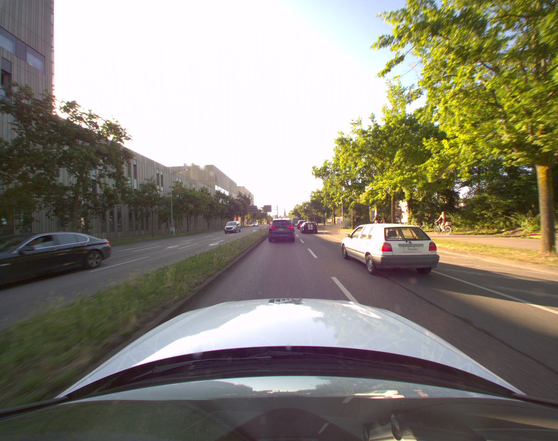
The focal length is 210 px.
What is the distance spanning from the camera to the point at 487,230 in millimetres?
14878

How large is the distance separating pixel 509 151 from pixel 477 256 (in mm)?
3779

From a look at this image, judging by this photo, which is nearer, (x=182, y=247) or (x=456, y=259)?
(x=456, y=259)

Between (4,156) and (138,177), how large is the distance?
21541mm

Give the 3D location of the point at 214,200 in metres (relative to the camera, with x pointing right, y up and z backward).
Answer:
(-15.06, 4.11, -45.72)

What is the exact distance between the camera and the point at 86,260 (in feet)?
24.7

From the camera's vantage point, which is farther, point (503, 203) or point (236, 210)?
point (236, 210)

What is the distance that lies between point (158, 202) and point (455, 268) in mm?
29393

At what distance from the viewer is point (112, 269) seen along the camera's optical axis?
297 inches

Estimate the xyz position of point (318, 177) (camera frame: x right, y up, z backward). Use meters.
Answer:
(4.96, 5.72, -29.28)

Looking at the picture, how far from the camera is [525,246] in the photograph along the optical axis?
30.3 feet

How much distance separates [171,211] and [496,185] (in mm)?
36402

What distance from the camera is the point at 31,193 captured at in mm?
13496

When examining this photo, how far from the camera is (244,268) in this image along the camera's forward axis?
6.85m

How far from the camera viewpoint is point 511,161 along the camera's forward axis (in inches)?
287

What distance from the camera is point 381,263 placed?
5.21 meters

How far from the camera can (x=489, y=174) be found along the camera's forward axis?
1540cm

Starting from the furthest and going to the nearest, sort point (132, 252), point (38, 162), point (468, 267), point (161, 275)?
point (38, 162)
point (132, 252)
point (468, 267)
point (161, 275)

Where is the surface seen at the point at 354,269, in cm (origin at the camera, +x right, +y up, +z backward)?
(222, -153, -646)

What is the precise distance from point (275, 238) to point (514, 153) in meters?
11.7

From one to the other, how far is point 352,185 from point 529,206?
45.2 feet

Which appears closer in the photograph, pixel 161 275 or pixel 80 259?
pixel 161 275

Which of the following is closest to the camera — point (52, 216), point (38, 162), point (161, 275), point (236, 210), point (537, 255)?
point (161, 275)
